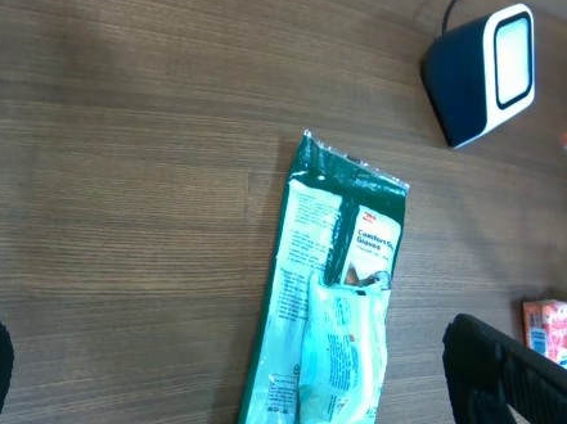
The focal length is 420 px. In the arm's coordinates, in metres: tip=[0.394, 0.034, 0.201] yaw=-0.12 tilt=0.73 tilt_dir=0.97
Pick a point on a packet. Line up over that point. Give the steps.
Packet: at (343, 201)
Going straight down, the gripper lands at: (107, 291)
Error right in the picture ~ 0.197 m
Error up in the picture ~ 0.077 m
Picture right, in the arm's axes = (cos(yaw), sin(yaw)) = (cos(-0.12), sin(-0.12)) = (0.993, -0.120)
Picture up, in the arm's axes = (-sin(yaw), cos(yaw)) = (0.120, 0.993)
Move = error right * picture right + error up * picture up = 0.197 * (0.993, -0.120) + 0.077 * (0.120, 0.993) = (0.205, 0.053) m
Goal = tip + move = (0.394, 0.034) + (0.205, 0.053) = (0.599, 0.087) m
Distance to move = sqrt(0.205**2 + 0.053**2) = 0.212 m
Lined up already (within 0.02 m)? 0.212 >= 0.02, so no
